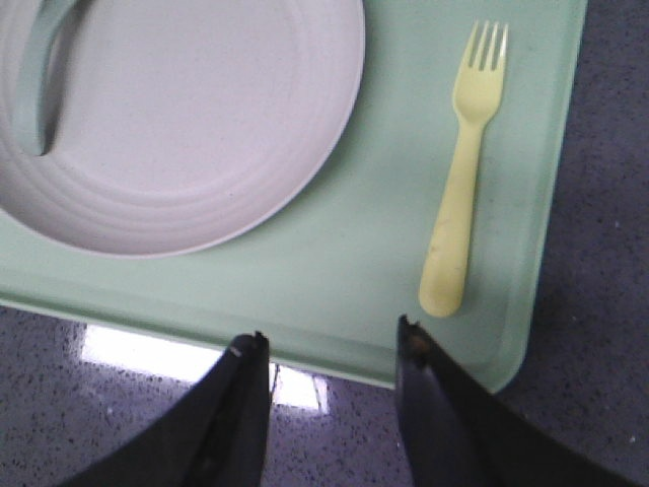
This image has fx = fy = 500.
- Determine which is closer to the fingertips between the green tray at (322, 278) and the plate at (197, 111).
- the green tray
- Along the direction of approach, how far does the fork at (481, 73) lie ahead of the tips?
- ~19.4 cm
- Work out how far left or right the fork at (481, 73) is from the claw.
- right by 8.4 cm
- In the wrist cam, what up/down offset separates the end effector's pointing axis from the fork at (481, 73)?
- up by 5.5 cm
